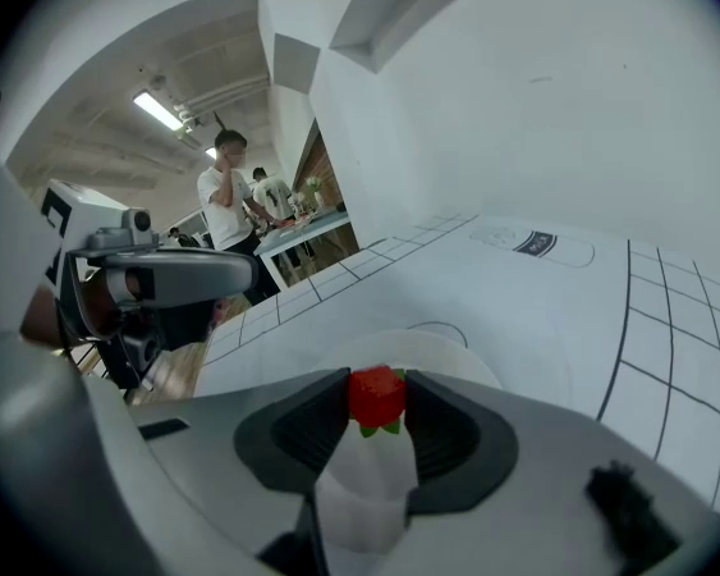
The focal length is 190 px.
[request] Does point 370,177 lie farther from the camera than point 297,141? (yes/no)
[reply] no
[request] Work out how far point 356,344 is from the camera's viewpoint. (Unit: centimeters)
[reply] 17.9 centimeters
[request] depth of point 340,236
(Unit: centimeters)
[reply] 240.7 centimeters
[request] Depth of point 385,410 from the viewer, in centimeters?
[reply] 9.4 centimeters
